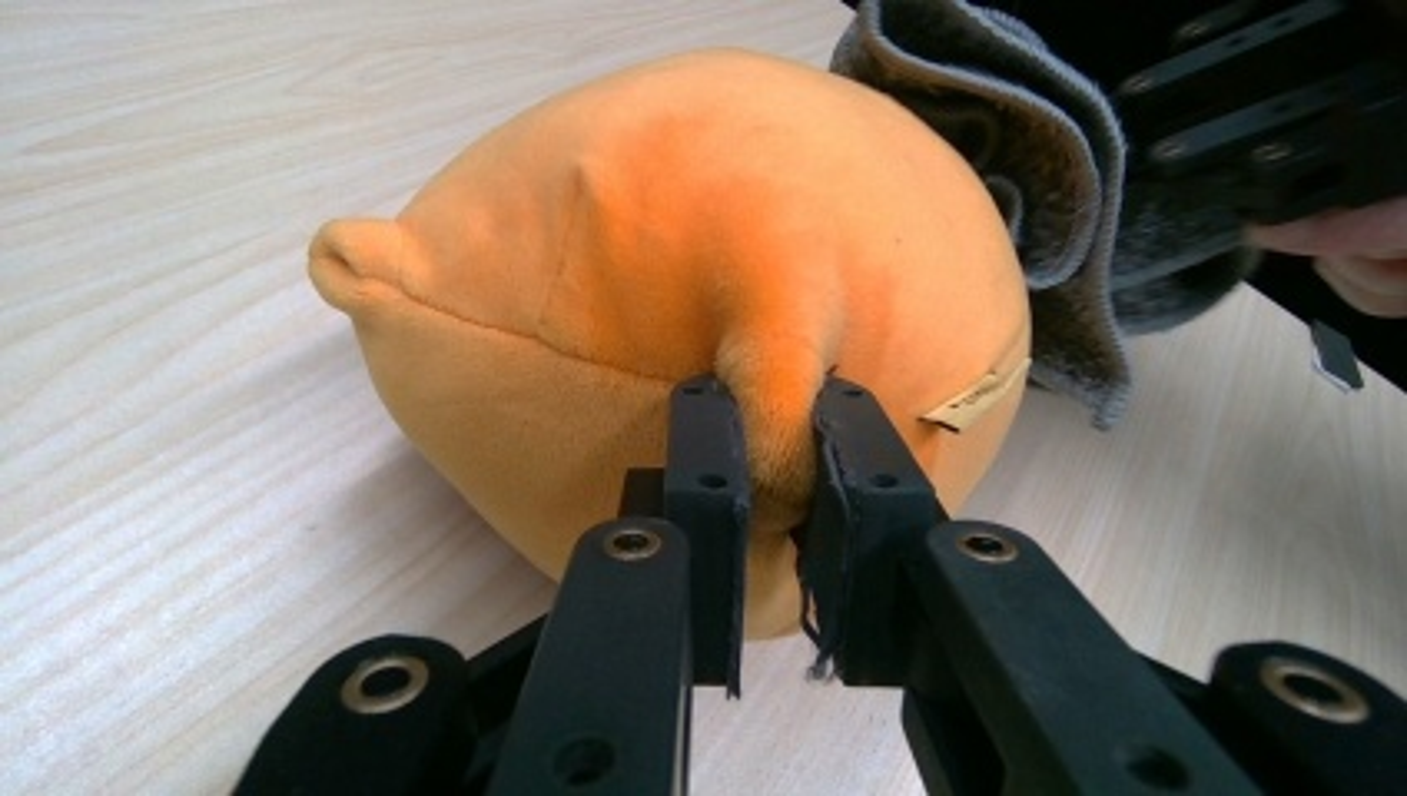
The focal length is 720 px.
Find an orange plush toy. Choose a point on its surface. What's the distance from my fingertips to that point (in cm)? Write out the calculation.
Where the fingertips would meet: at (765, 446), depth ≈ 11.4 cm
Orange plush toy: at (665, 280), depth ≈ 11.9 cm
Ahead = object depth - fingertip depth = 11.9 - 11.4 = 0.5 cm
Right of the fingertips ≈ -1.6 cm
Down from the fingertips ≈ -2.7 cm
Distance = √(ahead² + right² + down²) = √(0.5² + (-1.6)² + (-2.7)²) = 3.2 cm
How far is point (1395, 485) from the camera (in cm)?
32.0
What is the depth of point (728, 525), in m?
0.077
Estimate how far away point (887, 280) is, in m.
0.119
